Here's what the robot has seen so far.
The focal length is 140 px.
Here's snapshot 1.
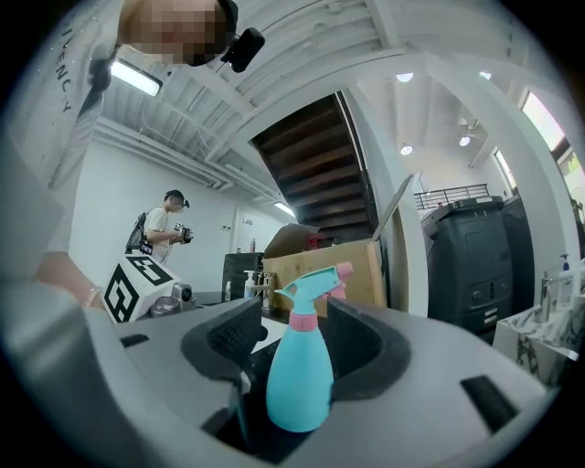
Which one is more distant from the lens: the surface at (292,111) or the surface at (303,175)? The surface at (303,175)
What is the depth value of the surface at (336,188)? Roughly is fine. 2.0 m
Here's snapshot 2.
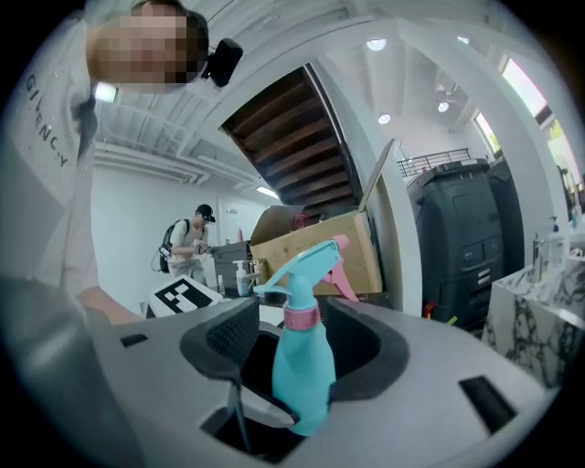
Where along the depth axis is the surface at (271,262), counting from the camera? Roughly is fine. 0.6 m
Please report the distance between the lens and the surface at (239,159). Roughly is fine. 2.3 m
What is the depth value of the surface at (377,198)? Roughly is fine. 0.9 m
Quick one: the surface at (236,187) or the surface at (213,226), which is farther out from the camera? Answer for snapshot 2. The surface at (236,187)
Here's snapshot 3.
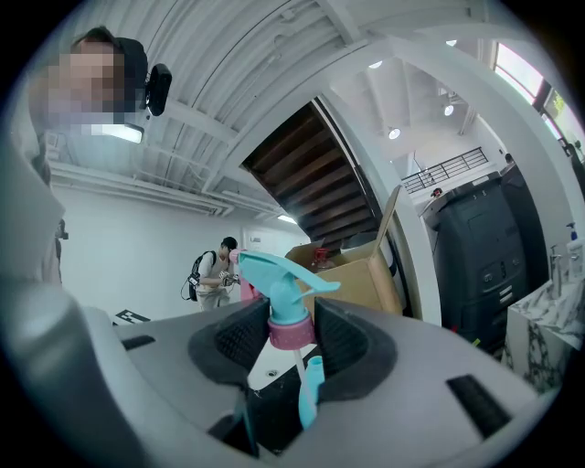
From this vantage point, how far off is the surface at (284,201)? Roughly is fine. 2.3 m
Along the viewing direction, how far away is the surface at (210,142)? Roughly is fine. 1.5 m
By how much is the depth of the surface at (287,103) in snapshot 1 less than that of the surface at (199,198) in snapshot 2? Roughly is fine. 1.2 m
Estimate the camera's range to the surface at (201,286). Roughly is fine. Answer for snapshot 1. 2.1 m
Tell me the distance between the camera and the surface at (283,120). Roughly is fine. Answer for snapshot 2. 1.4 m
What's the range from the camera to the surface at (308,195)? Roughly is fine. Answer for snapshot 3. 2.0 m
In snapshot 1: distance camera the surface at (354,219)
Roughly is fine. 2.2 m
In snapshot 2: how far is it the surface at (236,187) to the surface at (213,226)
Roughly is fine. 1.1 m
